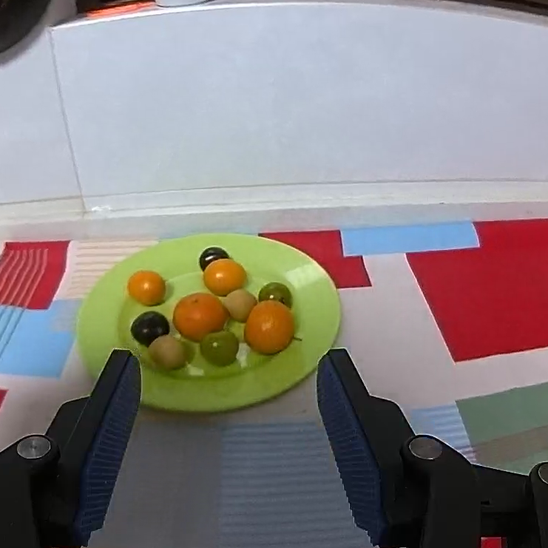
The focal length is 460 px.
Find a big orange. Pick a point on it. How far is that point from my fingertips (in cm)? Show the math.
Where the fingertips would meet: pixel (232, 363), depth ≈ 12.9 cm
Big orange: pixel (199, 315), depth ≈ 34.4 cm
Forward = object depth - fingertip depth = 34.4 - 12.9 = 21.5 cm
Right of the fingertips ≈ -2.4 cm
Down from the fingertips ≈ 2.3 cm
Straight-line distance = √(forward² + right² + down²) = √(21.5² + (-2.4)² + 2.3²) = 21.8 cm
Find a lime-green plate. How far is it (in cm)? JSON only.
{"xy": [199, 388], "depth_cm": 30.8}
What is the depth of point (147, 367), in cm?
33.2
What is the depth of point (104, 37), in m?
0.39
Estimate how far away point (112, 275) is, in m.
0.42
